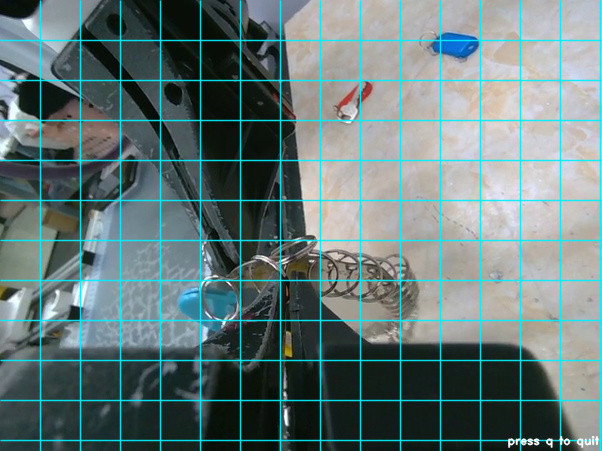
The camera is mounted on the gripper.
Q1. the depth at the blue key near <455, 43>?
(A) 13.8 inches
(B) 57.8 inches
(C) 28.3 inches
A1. (A)

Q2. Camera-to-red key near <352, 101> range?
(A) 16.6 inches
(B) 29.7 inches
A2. (A)

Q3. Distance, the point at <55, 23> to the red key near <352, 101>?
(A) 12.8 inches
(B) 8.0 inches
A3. (A)

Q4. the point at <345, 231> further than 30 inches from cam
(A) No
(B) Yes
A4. (A)

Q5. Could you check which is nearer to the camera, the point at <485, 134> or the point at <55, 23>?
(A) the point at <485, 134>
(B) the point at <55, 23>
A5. (B)

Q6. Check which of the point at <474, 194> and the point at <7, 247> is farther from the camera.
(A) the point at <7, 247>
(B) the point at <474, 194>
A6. (A)

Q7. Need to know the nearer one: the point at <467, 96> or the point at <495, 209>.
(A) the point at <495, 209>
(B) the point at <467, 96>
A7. (A)

